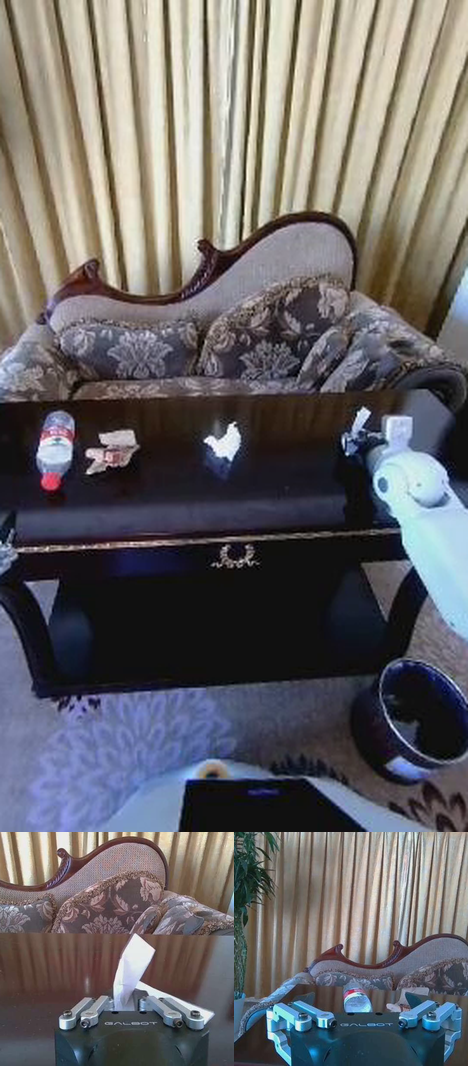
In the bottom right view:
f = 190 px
Which is nearer to the camera, would you say: the bottle end-on at (356, 997) or point (261, 933)?
The bottle end-on at (356, 997).
camera to point (345, 874) distance pls
7.8 feet.
Seen from the camera, which is farther off, point (284, 926) or point (387, 1005)?
Point (284, 926).
